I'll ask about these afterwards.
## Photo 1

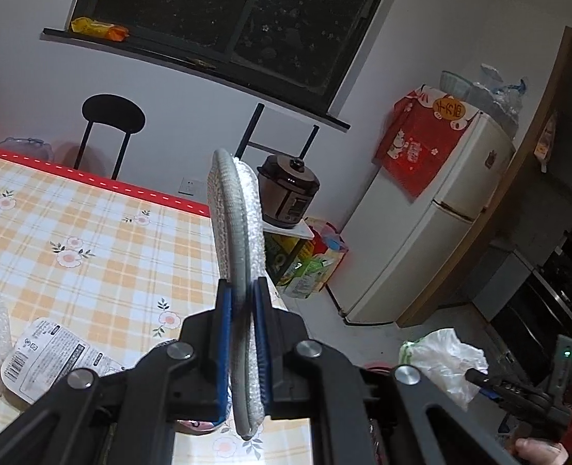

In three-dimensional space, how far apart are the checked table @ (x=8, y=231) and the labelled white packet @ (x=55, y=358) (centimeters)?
25.9 centimetres or so.

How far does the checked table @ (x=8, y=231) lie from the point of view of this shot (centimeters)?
I'd say 34.7 centimetres.

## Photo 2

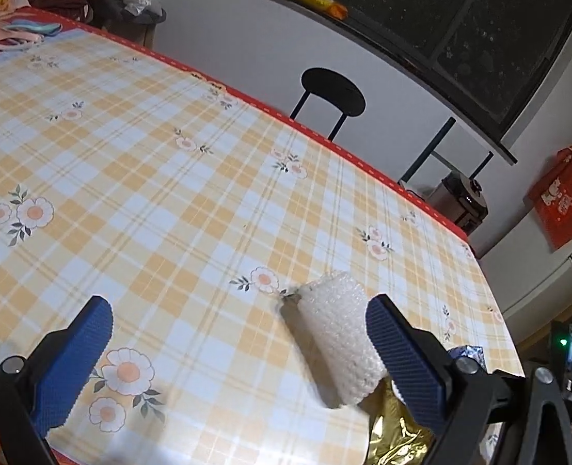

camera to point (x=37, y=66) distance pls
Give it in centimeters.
35.0 centimetres or so.

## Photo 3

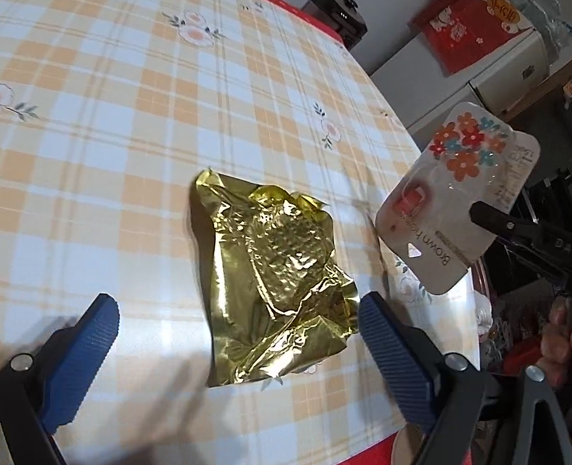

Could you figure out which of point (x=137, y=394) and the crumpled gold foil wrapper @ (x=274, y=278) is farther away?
Looks like the crumpled gold foil wrapper @ (x=274, y=278).

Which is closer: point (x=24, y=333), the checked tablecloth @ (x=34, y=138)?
Point (x=24, y=333) is closer to the camera.

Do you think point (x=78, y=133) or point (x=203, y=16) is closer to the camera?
Point (x=78, y=133) is closer.

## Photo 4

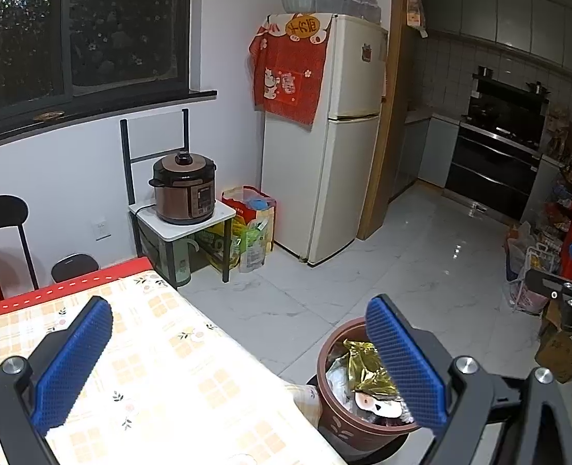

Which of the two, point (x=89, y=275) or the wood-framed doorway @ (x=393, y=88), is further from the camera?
The wood-framed doorway @ (x=393, y=88), I'd say.

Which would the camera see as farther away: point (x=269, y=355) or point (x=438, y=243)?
Point (x=438, y=243), it's more distant.

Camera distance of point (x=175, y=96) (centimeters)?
Close to 141.2 centimetres.

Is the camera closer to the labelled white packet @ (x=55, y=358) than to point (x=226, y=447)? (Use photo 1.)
Yes

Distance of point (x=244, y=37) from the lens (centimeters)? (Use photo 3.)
It's 31.8 centimetres away.

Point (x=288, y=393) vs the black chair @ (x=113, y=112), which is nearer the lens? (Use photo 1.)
Point (x=288, y=393), it seems.

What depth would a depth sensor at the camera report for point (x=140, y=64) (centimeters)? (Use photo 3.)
20.6 centimetres or so.

